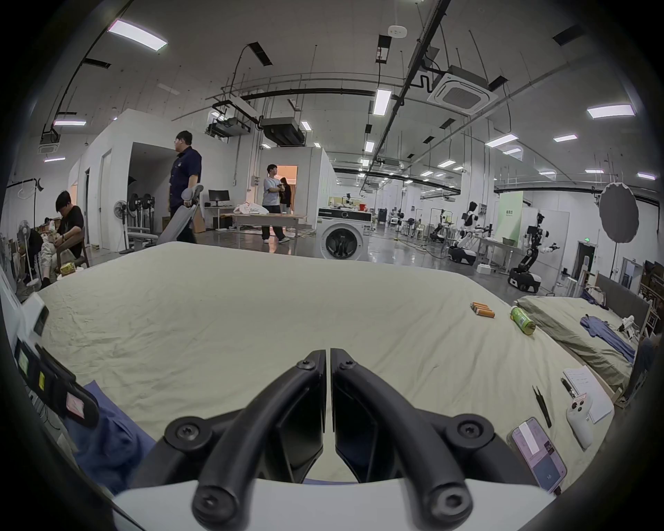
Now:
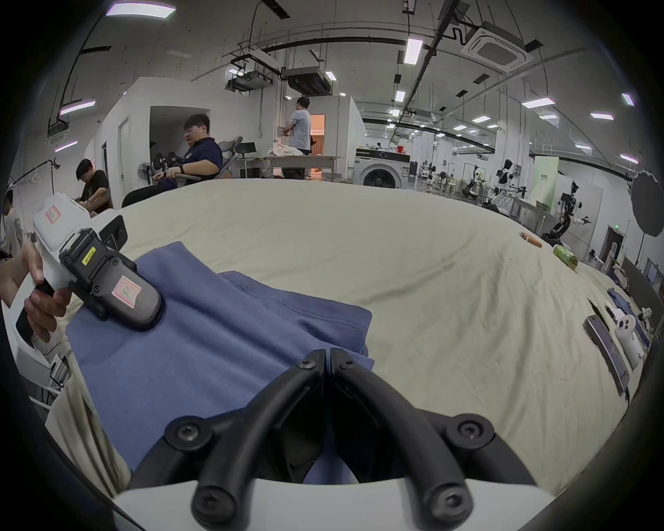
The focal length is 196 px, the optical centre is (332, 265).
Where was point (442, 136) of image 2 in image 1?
[410, 182]
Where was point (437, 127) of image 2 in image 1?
[405, 174]
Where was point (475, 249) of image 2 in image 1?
[394, 361]
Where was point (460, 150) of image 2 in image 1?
[427, 194]
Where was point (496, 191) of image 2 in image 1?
[462, 234]
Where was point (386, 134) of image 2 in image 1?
[357, 183]
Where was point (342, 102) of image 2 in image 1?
[315, 153]
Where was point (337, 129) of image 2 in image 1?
[309, 179]
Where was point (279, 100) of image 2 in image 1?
[255, 148]
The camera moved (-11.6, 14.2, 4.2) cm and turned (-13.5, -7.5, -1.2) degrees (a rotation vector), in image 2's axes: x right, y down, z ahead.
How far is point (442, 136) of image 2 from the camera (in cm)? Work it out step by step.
Same point in image 1: (410, 182)
Lens distortion: too large to triangulate
Estimated depth ≈ 574.8 cm
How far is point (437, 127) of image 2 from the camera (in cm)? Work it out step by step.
Same point in image 1: (405, 174)
Lens distortion: too large to triangulate
Estimated depth ≈ 588.2 cm
